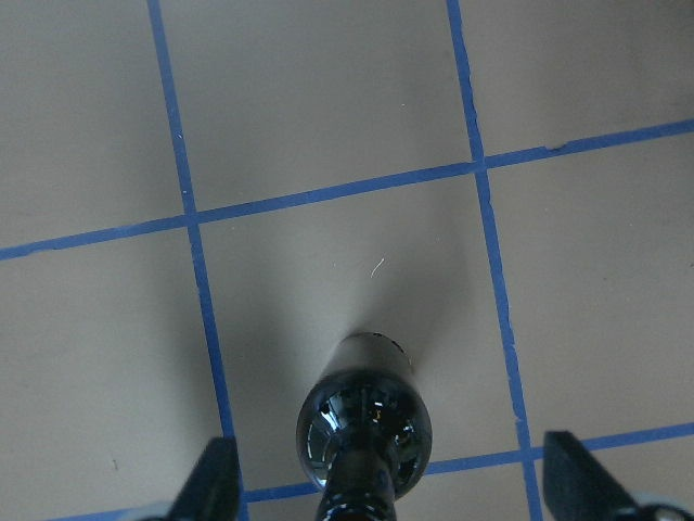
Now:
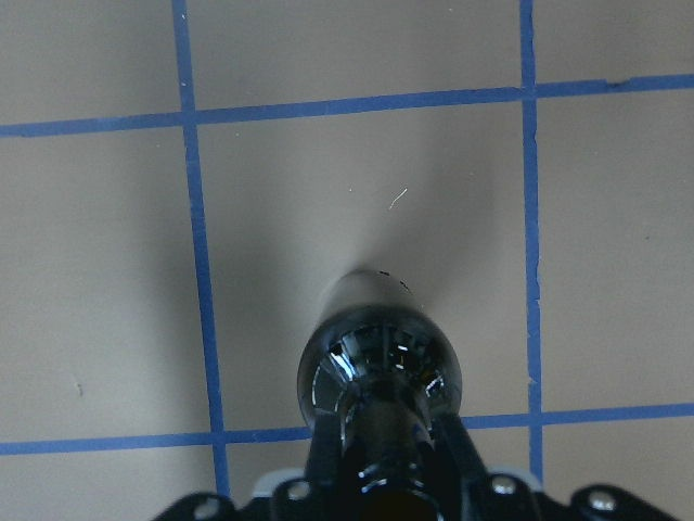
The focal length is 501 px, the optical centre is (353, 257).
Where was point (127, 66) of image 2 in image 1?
[136, 181]
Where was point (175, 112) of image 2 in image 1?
[179, 215]
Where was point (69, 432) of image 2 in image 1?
[109, 505]
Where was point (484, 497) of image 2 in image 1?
on the gripper
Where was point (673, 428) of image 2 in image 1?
[657, 451]
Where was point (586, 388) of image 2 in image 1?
[569, 421]
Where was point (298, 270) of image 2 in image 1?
[297, 340]
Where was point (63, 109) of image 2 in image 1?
[86, 222]
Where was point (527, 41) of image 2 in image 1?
[472, 122]
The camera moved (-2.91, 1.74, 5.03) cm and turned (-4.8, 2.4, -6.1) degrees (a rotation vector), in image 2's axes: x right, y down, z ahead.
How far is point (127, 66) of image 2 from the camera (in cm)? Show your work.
Match in image 1: (136, 181)
Lens distortion: small
Corrected for the turn = (136, 181) rotated by (4.8, -2.4, 6.1) degrees = (118, 111)
Disparity in y = 111 - 66 = 45 px
Pixels from centre = 111 - 257 = -146 px
Depth = (focal length * move down - pixels from centre * move ahead) / disparity = (501 * 1.74 - (-146) * 5.03) / 45 = (871.74 - (-734.38)) / 45 = 1606.12 / 45 = 35.7 cm
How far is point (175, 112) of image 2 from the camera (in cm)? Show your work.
Match in image 1: (179, 215)
Lens distortion: small
Corrected for the turn = (179, 215) rotated by (4.8, -2.4, 6.1) degrees = (161, 151)
Disparity in y = 151 - 112 = 39 px
Pixels from centre = 151 - 257 = -106 px
Depth = (focal length * move down - pixels from centre * move ahead) / disparity = (501 * 1.74 - (-106) * 5.03) / 39 = (871.74 - (-533.18)) / 39 = 1404.92 / 39 = 36.0 cm
